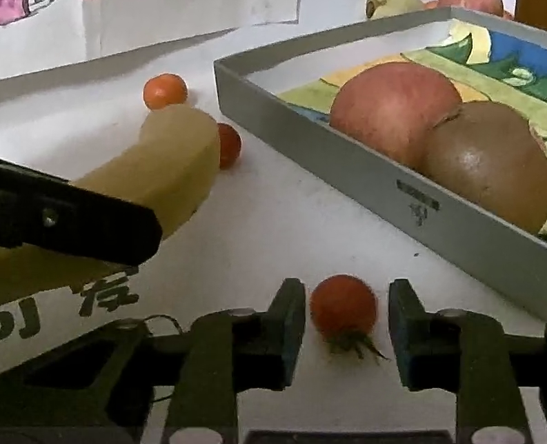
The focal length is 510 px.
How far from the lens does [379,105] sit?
9.03 inches

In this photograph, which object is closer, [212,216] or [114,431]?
[114,431]

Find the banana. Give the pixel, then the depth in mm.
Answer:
(166, 159), 181 mm

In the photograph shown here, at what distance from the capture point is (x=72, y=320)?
0.668 feet

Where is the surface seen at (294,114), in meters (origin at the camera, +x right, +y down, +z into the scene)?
(0.010, -0.055, 0.262)

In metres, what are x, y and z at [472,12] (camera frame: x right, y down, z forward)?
(0.178, -0.190, 0.415)

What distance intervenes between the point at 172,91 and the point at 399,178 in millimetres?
193

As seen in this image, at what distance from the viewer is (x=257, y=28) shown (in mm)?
421

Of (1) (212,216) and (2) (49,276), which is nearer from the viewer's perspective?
(2) (49,276)

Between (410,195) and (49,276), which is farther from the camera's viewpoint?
(410,195)

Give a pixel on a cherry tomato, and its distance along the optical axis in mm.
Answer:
[343, 305], 177 mm

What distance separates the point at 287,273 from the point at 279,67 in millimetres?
192

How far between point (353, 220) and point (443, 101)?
7.0 centimetres

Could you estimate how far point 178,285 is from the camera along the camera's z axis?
0.218 m

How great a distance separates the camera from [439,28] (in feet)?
1.415

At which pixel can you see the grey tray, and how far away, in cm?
(480, 238), 18.6 cm

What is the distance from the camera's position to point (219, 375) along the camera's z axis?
0.076m

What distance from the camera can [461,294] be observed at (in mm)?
199

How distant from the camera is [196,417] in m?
0.065

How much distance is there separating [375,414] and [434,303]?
57 mm
